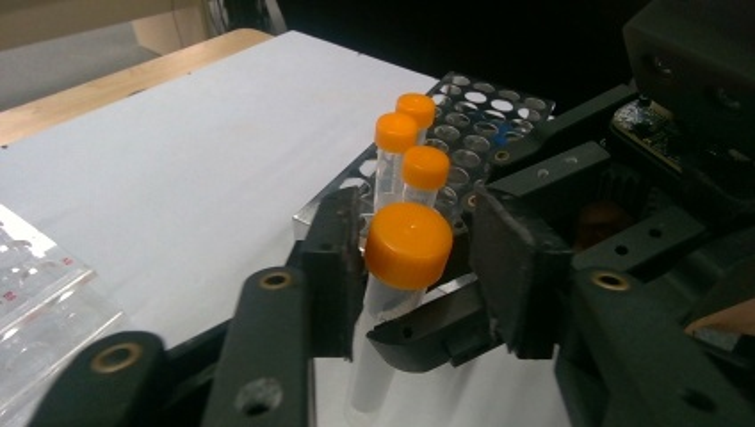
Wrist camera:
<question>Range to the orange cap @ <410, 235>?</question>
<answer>approx. 102 mm</answer>
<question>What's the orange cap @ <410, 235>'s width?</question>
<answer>approx. 21 mm</answer>
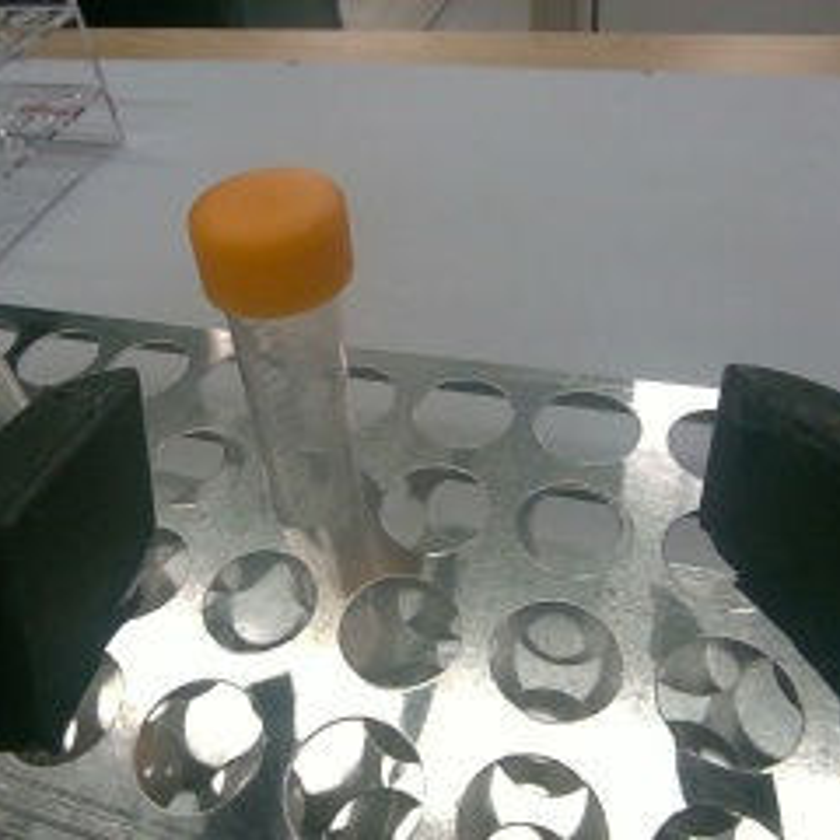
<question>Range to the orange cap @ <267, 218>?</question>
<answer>approx. 99 mm</answer>
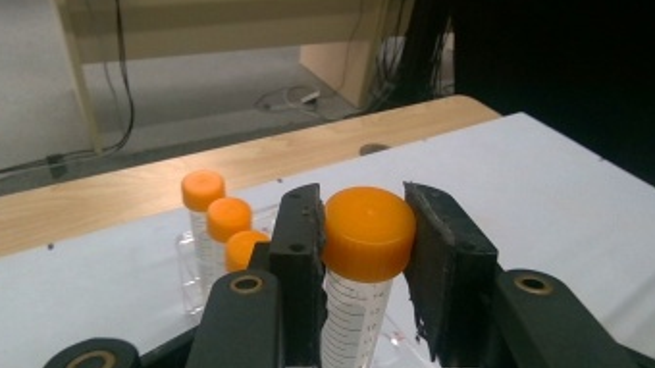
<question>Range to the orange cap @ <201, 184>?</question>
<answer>approx. 204 mm</answer>
